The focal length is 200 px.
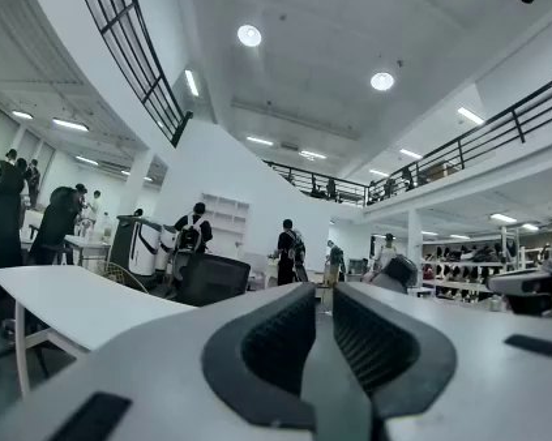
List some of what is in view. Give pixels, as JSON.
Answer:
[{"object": "table", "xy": [69, 299]}]

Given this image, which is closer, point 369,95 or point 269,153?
point 369,95

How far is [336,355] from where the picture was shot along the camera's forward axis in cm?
204.2

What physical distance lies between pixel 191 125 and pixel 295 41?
11.571ft

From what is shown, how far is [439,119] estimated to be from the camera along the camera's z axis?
4.235 metres

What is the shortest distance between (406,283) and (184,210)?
4266mm

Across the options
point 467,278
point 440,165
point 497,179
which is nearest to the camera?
point 497,179

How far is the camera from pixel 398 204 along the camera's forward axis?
434.3 cm

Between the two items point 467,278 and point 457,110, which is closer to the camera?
point 467,278

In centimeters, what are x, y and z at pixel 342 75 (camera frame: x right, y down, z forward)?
(174.9, -412.8, 438.0)

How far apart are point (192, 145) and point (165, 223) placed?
1.955m

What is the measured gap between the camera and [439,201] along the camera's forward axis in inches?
120.36

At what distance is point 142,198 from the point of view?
21.425 ft

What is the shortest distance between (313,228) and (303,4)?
17.540ft

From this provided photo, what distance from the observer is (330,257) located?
650.6 centimetres

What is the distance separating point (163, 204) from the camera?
4353 millimetres

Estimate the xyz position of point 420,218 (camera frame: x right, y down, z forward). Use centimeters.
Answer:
(338.4, 7.2, 387.4)

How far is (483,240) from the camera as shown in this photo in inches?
95.22
